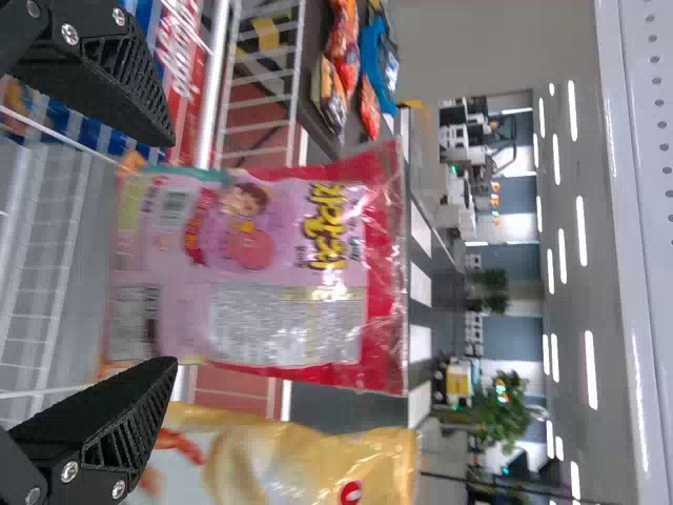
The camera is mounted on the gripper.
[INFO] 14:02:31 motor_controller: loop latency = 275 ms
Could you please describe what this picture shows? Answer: A robot gripper's two black fingers are near a packaged snack bag, with wire racks, other packages and a large room with ceiling lights and plants around it.
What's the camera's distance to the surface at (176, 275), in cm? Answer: 26.9
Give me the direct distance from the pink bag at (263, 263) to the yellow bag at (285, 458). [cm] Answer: 12.0
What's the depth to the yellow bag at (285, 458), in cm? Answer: 24.9
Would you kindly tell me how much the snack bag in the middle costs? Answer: Sorry, the photo can't tell me that.
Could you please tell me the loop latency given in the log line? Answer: 275 ms
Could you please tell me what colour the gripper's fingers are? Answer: They are black.
